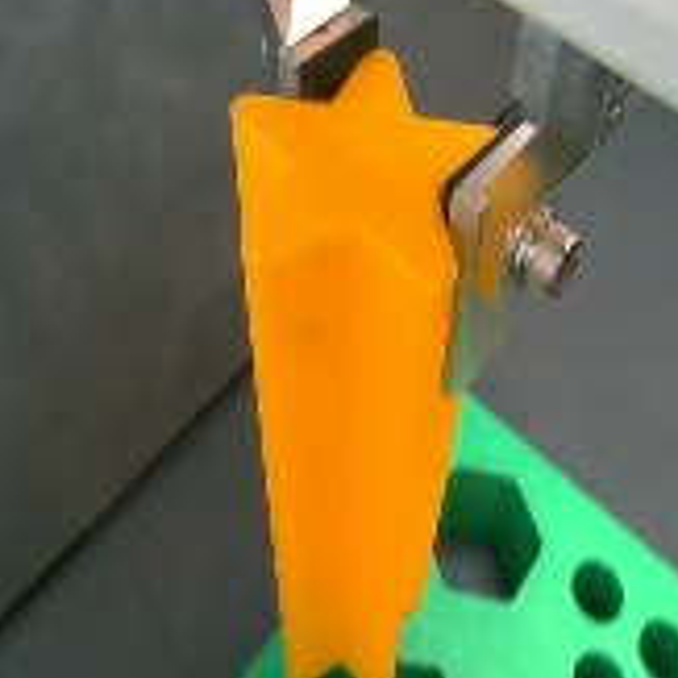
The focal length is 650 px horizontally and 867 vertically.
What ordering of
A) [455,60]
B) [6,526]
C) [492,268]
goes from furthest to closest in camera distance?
[455,60], [6,526], [492,268]

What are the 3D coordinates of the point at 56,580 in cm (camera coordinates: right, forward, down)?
(-14.1, 32.0, 9.1)

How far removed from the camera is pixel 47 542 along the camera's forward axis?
0.316 meters

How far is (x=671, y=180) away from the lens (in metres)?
0.480

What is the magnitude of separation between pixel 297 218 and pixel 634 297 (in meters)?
0.364

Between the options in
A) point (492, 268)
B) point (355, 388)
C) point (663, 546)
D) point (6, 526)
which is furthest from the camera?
point (663, 546)

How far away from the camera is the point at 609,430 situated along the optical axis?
0.368 meters

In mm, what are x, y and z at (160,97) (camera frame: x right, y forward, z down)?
(-94, 353, -95)

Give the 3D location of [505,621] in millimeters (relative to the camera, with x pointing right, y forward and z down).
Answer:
(68, 260, 87)

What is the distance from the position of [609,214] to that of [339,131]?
38.3cm

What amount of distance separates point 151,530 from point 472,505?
164 mm

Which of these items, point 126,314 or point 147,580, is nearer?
point 147,580

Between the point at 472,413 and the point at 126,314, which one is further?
the point at 126,314

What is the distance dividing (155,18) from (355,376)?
273 millimetres

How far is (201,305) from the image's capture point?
368 millimetres

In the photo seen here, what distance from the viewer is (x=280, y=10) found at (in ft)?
0.434

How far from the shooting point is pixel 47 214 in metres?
0.319

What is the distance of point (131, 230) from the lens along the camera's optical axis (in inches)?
13.54

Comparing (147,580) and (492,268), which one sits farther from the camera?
(147,580)

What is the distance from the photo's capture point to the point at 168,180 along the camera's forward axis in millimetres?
356

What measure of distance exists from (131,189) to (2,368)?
0.304 feet

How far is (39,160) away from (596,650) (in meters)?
0.300

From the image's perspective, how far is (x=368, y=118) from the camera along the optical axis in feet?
0.437
